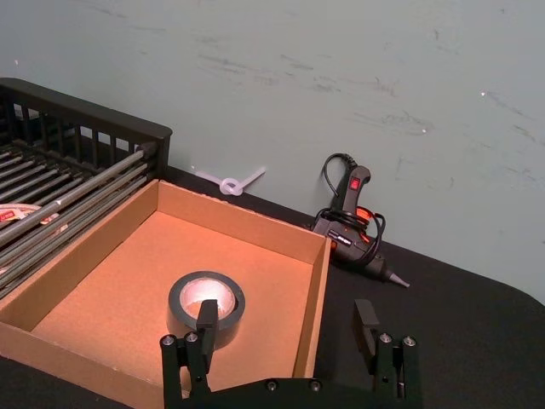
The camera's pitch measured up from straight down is 59°.
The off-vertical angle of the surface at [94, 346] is 89°.
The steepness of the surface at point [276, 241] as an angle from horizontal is 87°.
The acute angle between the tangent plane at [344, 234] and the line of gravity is 51°.
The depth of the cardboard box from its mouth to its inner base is 38mm.
